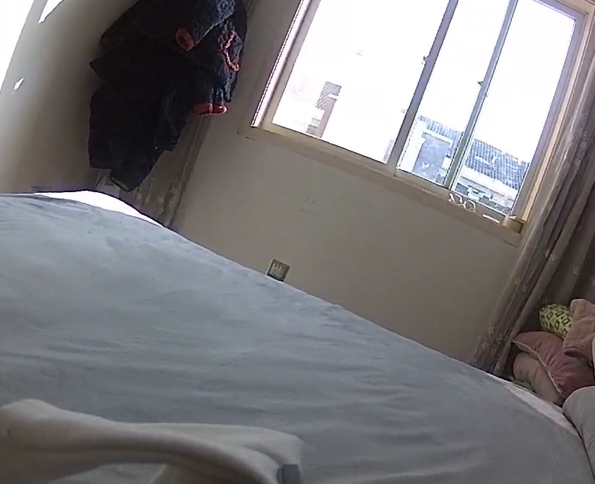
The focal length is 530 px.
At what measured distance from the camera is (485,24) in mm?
2427

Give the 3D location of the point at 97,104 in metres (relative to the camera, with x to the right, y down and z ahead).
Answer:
(-0.826, -0.612, 2.095)

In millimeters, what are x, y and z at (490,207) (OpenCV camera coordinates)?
(928, -195, 2455)

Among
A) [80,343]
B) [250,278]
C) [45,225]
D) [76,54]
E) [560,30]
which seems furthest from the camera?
[560,30]

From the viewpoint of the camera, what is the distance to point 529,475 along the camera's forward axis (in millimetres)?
722

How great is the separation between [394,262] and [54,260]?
1.738m

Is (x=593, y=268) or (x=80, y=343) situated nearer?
(x=80, y=343)

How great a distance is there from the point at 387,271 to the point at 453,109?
0.879 meters

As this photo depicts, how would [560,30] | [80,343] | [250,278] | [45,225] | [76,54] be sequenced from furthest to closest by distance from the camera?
1. [560,30]
2. [76,54]
3. [250,278]
4. [45,225]
5. [80,343]

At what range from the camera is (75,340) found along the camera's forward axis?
23.58 inches

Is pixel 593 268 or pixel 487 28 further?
pixel 487 28

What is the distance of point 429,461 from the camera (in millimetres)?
649

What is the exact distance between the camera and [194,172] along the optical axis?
2.566 meters

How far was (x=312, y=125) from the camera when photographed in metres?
2.582

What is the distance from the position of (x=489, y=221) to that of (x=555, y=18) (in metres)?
1.210

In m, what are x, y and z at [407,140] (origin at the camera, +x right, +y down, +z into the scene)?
(0.530, -0.502, 2.511)

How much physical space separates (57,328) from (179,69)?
70.81 inches

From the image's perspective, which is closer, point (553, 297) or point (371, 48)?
point (553, 297)

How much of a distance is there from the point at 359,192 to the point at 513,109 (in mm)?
904

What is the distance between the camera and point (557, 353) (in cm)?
170.4

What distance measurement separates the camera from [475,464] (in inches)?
27.40

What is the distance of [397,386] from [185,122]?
1895 mm

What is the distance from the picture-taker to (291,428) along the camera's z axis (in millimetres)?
596
